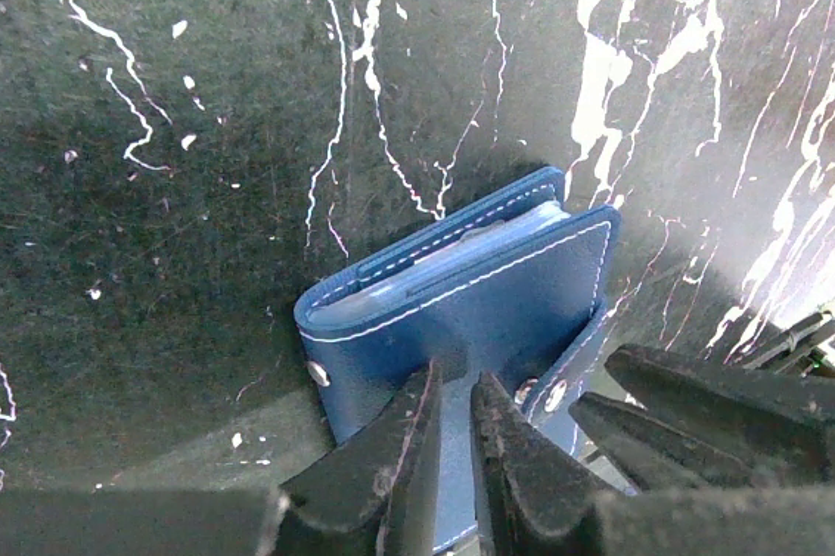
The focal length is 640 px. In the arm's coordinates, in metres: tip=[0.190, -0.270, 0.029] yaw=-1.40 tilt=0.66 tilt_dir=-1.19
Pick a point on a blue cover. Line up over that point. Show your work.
Blue cover: pixel (509, 319)
Spot straight below the gripper: (449, 374)
Offset right in the image ≈ 0.018 m
Offset up in the image ≈ 0.008 m
Image right, in the arm's axes = (cos(yaw), sin(yaw)) = (cos(-1.40), sin(-1.40)) = (0.170, -0.985)
Image up, in the arm's axes = (-sin(yaw), cos(yaw)) = (0.985, 0.170)
Move = offset right · image right + offset up · image up = 0.018 · (0.170, -0.985) + 0.008 · (0.985, 0.170) = (0.011, -0.016) m
Target = tip + move = (0.190, -0.270) + (0.011, -0.016) = (0.201, -0.286) m
Length of the move = √(0.011² + (-0.016)²) = 0.019 m
Lined up already (within 0.02 m)? 0.019 < 0.02, so yes
